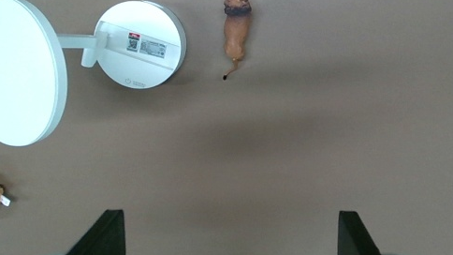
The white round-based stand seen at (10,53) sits 22.2 cm from the gripper's fingertips.
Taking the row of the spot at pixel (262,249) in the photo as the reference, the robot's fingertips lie above it.
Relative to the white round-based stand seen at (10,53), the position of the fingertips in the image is lower.
